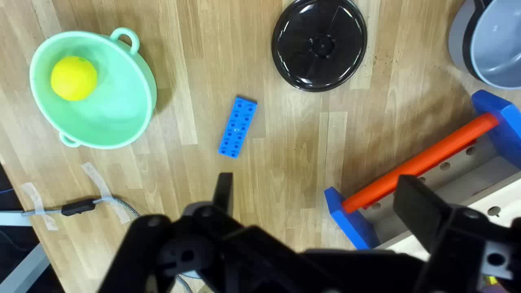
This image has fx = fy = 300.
Operator: In this gripper camera view, is the blue brick @ (245, 107) too wide to fit between fingers that open to 5.1 cm? Reply YES or NO.
Robot: NO.
Operator: the move from the black pot lid @ (319, 41) to the blue brick @ (245, 107) in camera left/right, up/down, forward/back? (in cm)
Robot: 9.7 cm to the left / 7.7 cm down / 5.2 cm forward.
